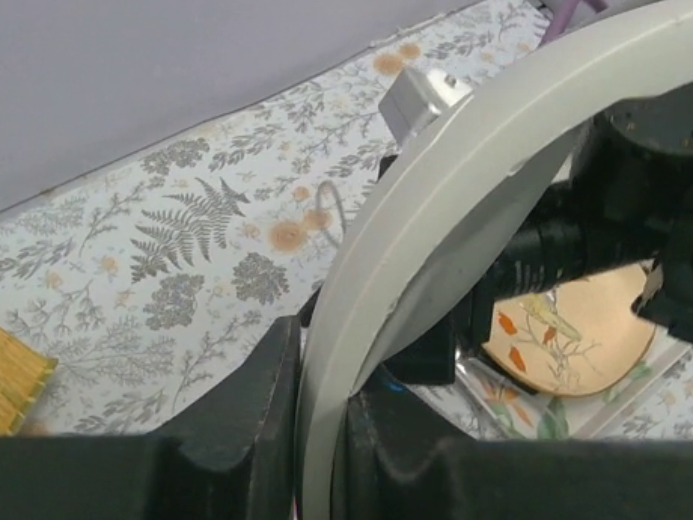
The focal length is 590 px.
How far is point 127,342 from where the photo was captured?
58.2cm

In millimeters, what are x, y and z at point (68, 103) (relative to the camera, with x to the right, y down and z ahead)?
(-287, -162, 598)

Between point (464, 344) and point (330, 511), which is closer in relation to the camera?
point (330, 511)

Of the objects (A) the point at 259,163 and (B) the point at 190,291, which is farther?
(A) the point at 259,163

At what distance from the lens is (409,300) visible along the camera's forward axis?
0.351ft

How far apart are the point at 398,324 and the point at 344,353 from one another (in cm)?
1.3

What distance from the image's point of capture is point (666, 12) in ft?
0.307

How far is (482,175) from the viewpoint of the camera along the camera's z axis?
0.094 metres

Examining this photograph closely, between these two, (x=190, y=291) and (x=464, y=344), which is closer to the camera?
(x=464, y=344)

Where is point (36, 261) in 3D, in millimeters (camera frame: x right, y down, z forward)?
(-329, 2, 613)

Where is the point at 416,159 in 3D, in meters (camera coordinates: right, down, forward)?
(0.012, -0.018, 0.104)

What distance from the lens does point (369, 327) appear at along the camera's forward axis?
100 millimetres

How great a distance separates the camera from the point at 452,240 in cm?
10.7

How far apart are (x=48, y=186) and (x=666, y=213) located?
2.061 feet

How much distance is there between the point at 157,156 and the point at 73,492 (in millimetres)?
703

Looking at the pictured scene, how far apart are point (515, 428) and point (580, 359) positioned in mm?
98

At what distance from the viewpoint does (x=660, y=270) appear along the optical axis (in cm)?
30.7

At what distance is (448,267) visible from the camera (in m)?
0.111

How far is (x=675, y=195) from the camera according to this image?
272 mm

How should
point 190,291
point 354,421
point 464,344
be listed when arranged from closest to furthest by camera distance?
point 354,421
point 464,344
point 190,291

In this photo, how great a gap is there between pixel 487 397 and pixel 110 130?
1.634ft

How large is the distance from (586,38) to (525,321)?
1.783 ft

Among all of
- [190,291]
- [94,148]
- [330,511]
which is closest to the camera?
[330,511]
